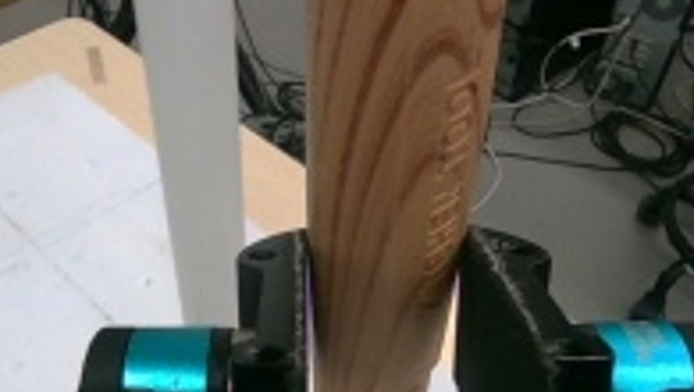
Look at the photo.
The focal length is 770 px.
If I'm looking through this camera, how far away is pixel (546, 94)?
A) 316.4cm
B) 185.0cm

B)

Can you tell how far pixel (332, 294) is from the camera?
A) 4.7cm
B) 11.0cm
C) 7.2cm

B)

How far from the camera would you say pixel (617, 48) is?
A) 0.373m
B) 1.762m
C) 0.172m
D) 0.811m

B)

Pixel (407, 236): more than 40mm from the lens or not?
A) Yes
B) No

A)

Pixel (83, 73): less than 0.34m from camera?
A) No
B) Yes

A)

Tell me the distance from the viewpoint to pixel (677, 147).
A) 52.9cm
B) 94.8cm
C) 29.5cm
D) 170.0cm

D)

